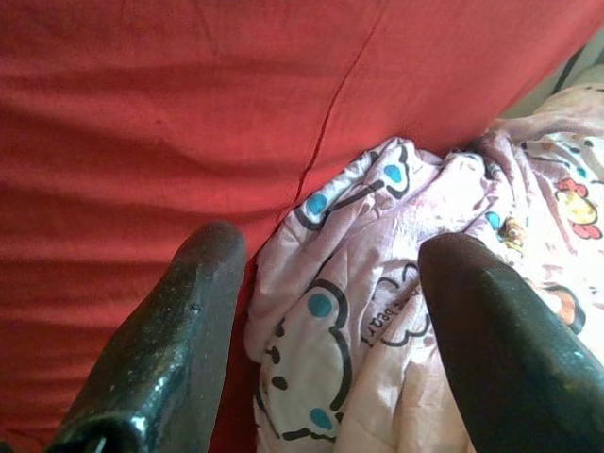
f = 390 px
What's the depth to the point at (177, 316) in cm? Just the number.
6.2
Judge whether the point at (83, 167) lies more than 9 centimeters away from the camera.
yes
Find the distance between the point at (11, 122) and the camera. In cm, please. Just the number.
13.3
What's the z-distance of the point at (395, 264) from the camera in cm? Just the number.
42.1
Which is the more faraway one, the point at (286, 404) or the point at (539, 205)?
point at (539, 205)
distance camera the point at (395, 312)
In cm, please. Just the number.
41.2
